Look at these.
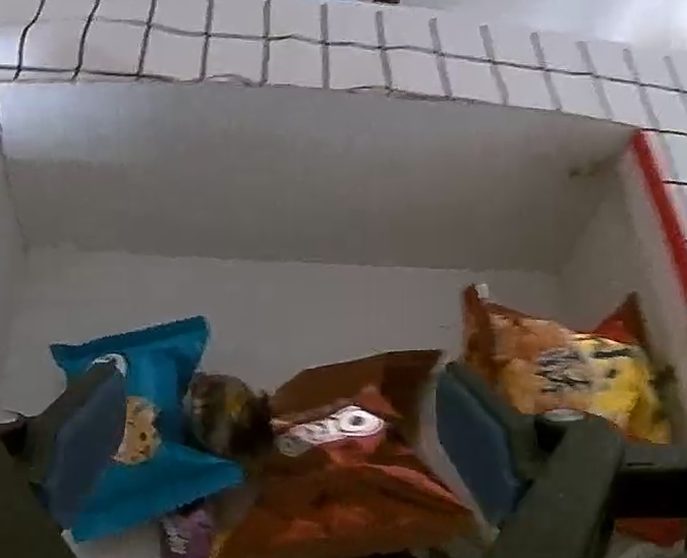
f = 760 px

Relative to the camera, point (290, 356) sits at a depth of 33.4 centimeters.
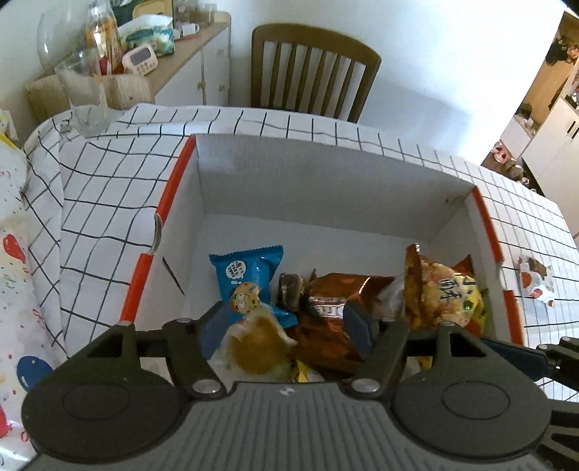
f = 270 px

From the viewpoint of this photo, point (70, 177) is 28.4 centimeters away.
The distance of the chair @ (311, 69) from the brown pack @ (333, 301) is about 91.5 centimeters.
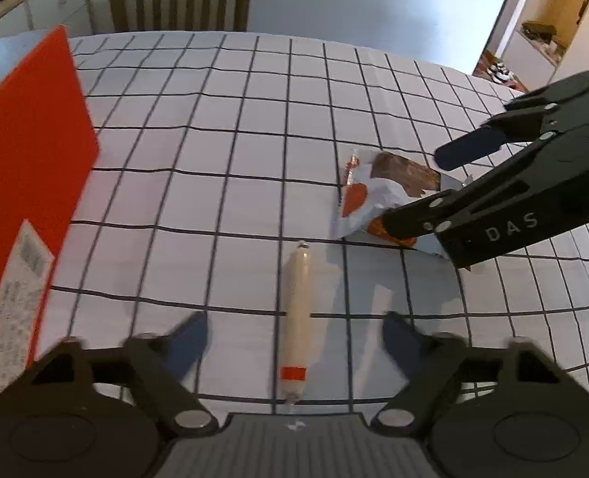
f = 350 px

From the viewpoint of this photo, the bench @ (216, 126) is 24.9 centimeters away.
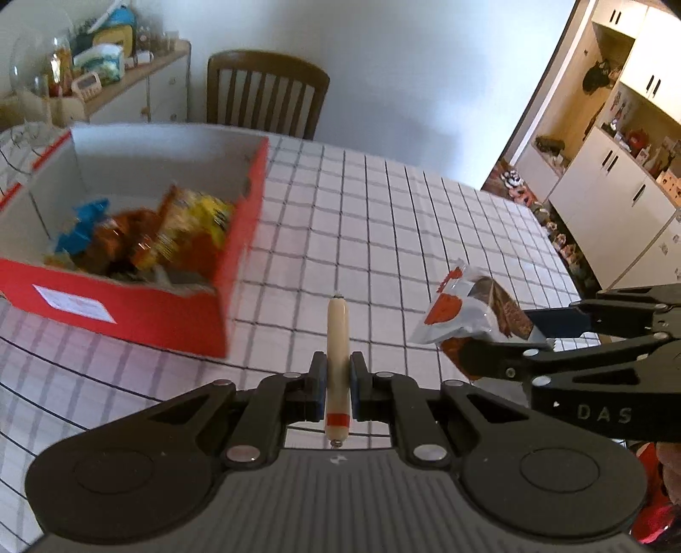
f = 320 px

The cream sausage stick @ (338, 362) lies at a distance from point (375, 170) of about 44.1 centimeters.
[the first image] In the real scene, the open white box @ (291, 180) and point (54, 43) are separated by 20.5 centimeters, point to point.
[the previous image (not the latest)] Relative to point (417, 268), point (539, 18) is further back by 158.3 centimeters.
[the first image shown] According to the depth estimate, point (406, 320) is 35.3 centimeters from the camera.
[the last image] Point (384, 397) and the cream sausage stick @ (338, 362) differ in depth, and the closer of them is point (384, 397).
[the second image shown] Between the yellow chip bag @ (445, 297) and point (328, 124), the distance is 32.5 centimeters.
